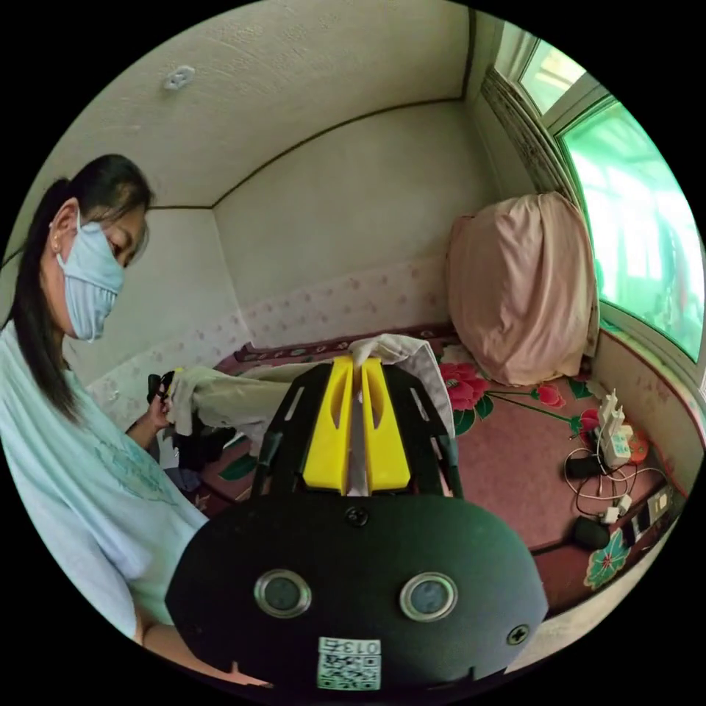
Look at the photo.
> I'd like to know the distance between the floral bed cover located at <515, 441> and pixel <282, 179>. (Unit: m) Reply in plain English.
It's about 2.47m.
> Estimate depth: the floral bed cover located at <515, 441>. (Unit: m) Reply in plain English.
About 0.53m.
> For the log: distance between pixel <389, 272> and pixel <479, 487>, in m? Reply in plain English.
1.58m
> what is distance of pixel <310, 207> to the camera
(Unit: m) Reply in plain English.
Looks like 1.51m.
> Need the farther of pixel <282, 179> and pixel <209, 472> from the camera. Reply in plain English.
pixel <282, 179>
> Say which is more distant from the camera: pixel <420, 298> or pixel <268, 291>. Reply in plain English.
The farther one is pixel <268, 291>.
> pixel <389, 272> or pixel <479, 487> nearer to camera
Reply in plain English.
Pixel <479, 487> sits closer.
